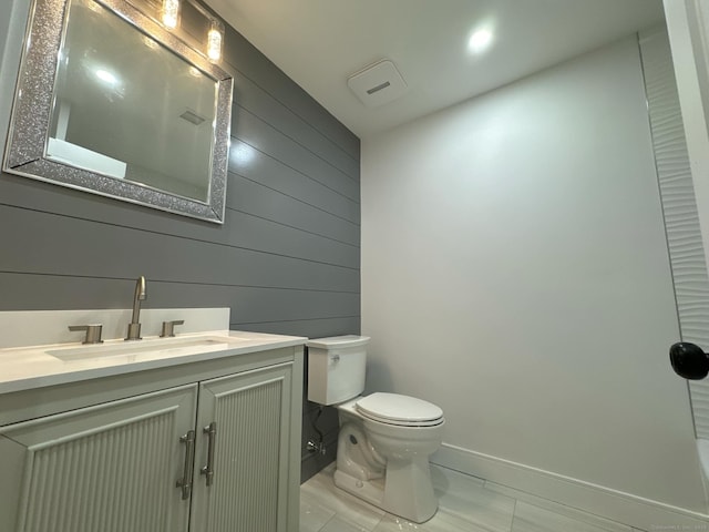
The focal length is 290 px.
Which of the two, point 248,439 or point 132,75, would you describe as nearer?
point 248,439

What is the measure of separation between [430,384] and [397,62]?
1.94 meters

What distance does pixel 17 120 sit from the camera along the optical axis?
0.84m

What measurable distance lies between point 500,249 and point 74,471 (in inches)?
74.6

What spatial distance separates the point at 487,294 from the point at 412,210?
2.50 feet

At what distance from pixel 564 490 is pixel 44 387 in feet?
6.69

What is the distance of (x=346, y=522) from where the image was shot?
1.32 meters

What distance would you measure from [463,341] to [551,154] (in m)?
1.19

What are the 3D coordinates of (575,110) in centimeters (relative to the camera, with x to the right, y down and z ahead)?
(121, -85, 160)

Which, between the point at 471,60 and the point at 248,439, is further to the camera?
the point at 471,60

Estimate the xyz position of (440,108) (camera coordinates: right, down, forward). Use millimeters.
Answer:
(594, -1093, 2021)

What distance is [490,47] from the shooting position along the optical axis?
1554 millimetres

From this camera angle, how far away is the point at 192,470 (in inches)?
29.3

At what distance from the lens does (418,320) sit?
1967 millimetres

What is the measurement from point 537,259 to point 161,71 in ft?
6.59

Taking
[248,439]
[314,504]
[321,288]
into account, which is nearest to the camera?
[248,439]

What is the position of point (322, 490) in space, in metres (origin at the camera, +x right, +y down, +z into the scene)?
(-0.17, 1.19, 1.54)

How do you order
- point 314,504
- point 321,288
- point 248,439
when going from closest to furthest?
point 248,439 < point 314,504 < point 321,288

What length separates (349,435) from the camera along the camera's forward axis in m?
1.68

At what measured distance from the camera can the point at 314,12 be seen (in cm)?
138

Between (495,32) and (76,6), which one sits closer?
(76,6)

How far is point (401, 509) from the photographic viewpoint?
1.34m

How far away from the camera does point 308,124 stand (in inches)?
74.4
